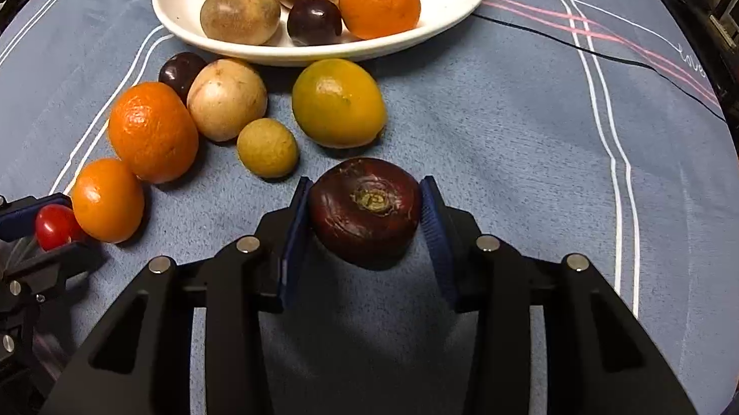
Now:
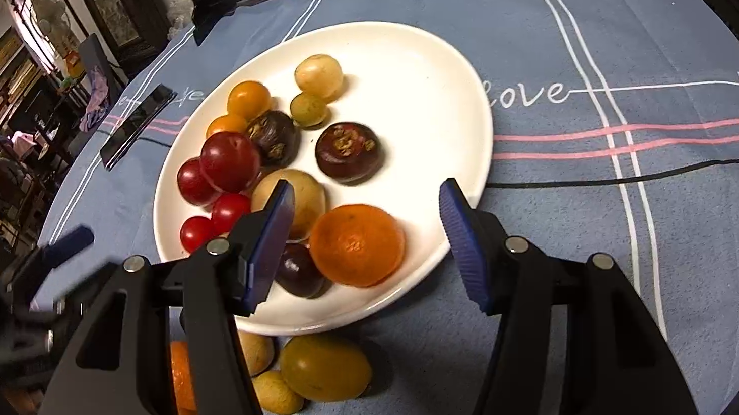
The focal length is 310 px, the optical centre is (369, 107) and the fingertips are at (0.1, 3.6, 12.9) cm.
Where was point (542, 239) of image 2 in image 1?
[523, 59]
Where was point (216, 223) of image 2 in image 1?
out of view
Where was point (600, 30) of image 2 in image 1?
out of view
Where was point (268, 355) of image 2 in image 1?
[262, 106]
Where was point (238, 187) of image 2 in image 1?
out of view
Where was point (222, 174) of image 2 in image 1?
out of view
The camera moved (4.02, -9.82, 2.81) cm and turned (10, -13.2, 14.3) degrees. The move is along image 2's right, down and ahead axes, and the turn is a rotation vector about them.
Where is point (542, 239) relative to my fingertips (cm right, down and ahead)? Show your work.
In image 1: (523, 59)
Lens distortion: too large to triangulate
Depth by eye: about 13.1 cm
Right of the camera: about 8.9 cm
Down from the camera: about 6.8 cm
From the fingertips = (right, down, depth) - fingertips = (8.9, 6.8, 13.1) - (0.1, 3.6, 12.9) = (8.8, 3.2, 0.2) cm
Between the fingers? no
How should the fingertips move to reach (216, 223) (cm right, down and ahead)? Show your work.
In image 1: out of view, so can't triangulate
Depth by eye: about 17.0 cm
Right of the camera: about -9.7 cm
Down from the camera: about 7.4 cm
From the fingertips = (right, down, depth) - fingertips = (-9.7, 7.4, 17.0) - (0.1, 3.6, 12.9) = (-9.8, 3.8, 4.1) cm
Between the fingers? no
